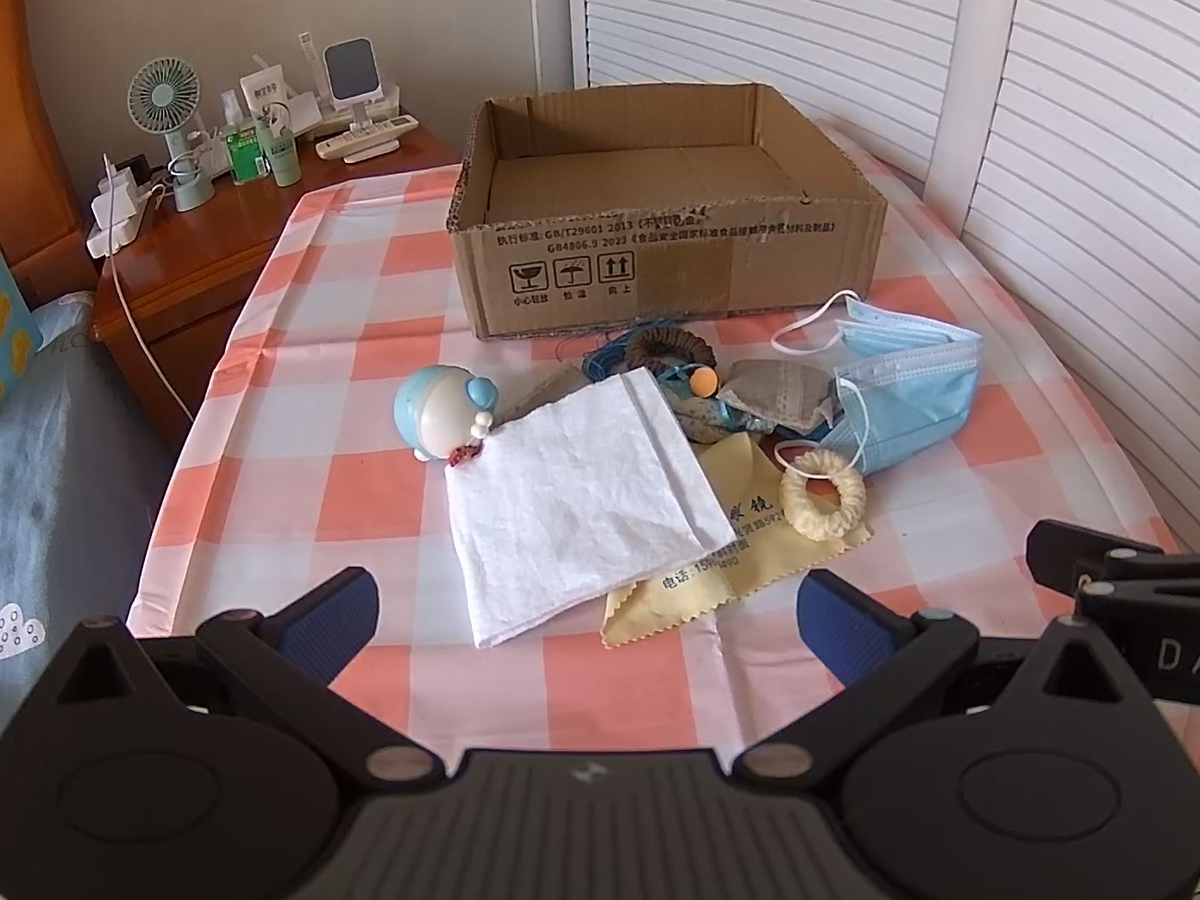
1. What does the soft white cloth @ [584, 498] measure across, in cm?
11.0 cm
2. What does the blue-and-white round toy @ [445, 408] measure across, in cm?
5.1 cm
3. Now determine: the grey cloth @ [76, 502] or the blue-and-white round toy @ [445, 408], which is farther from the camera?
The grey cloth
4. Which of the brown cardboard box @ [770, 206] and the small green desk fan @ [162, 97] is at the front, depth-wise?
The brown cardboard box
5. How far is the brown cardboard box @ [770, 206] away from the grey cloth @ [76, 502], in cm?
61.3 cm
